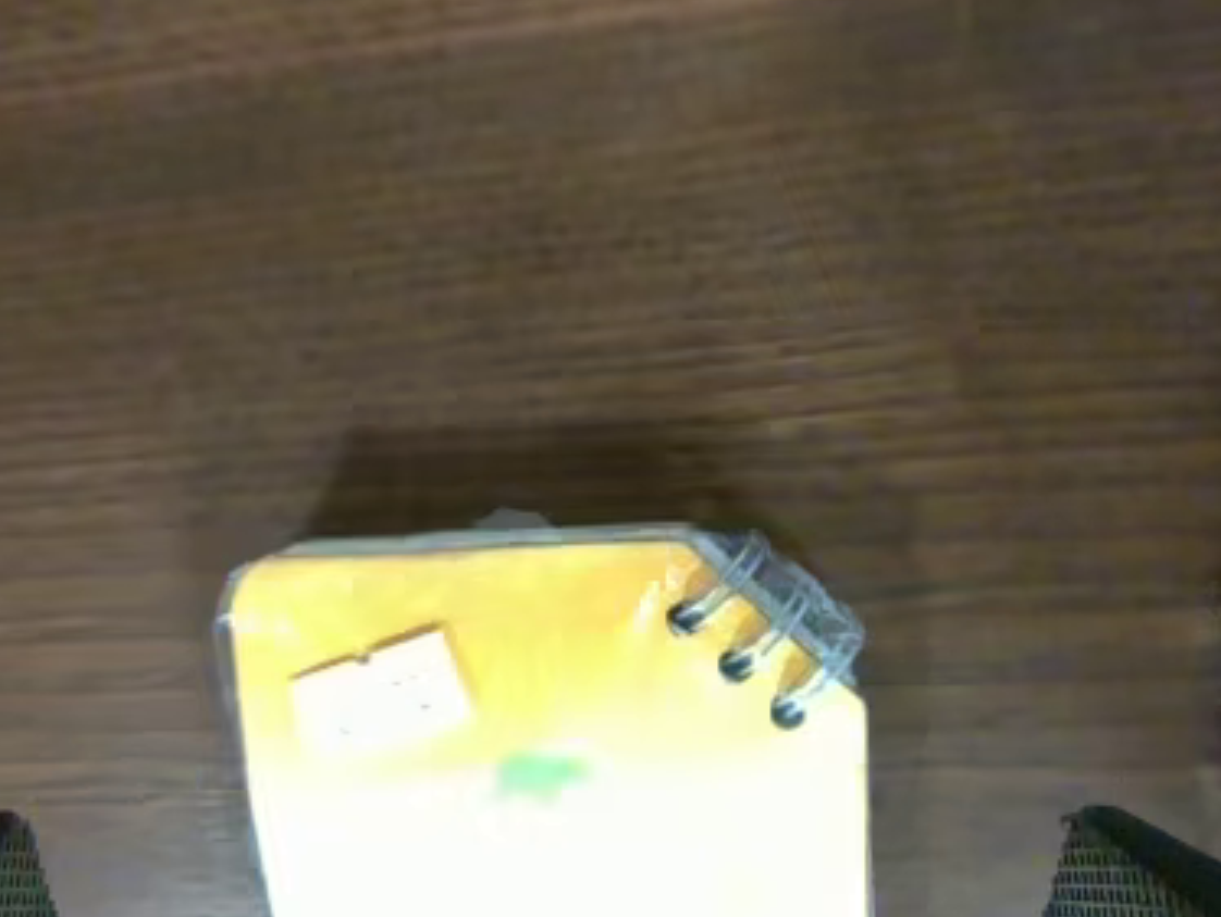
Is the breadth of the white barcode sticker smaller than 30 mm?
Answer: yes
